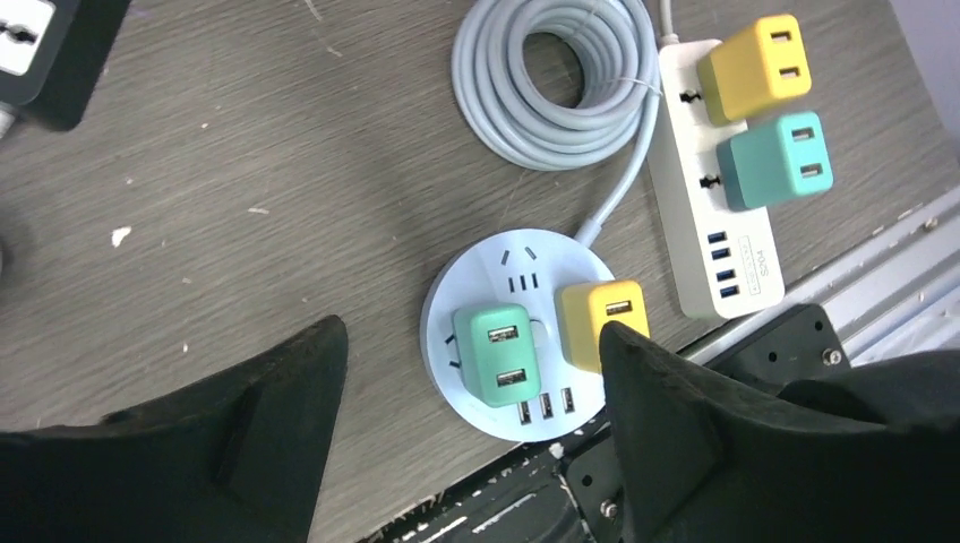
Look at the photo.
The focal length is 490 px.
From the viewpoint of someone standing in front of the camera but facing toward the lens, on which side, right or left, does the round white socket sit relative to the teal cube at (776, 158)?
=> Right
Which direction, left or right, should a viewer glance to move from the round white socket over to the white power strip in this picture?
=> Right
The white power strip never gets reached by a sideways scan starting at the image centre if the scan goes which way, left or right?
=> Left
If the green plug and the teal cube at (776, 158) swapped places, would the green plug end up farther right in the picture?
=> Yes
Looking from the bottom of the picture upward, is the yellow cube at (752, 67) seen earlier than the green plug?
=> No
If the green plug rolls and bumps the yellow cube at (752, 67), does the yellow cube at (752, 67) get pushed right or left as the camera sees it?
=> Right
